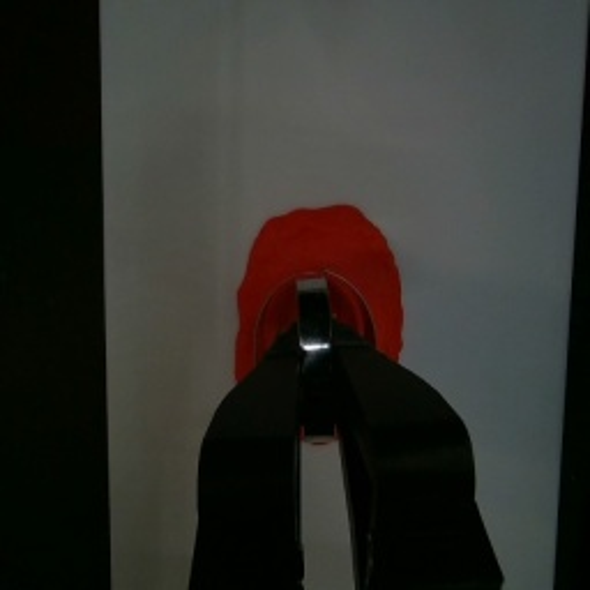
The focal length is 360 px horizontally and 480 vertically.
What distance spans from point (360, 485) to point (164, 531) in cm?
16.3

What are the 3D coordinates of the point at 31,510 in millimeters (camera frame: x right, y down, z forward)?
(-163, 100, 219)

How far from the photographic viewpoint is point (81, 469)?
0.715 ft

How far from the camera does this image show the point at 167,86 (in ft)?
0.693

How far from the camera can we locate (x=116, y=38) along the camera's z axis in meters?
0.211

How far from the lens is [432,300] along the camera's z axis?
0.688 feet

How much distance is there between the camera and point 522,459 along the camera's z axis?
8.26 inches

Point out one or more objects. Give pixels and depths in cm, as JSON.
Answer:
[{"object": "cutter", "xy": [316, 323], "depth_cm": 10.8}, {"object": "dough", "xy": [323, 259], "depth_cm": 20.8}]

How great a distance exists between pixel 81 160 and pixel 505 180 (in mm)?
249

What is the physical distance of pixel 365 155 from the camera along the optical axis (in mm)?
209

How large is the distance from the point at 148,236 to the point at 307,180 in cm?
9.7

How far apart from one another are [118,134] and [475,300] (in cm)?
22.2

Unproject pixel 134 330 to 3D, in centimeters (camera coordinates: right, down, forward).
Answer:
(-9.7, 1.7, 21.5)

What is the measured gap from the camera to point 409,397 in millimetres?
84

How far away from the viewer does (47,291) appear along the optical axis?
0.216 m
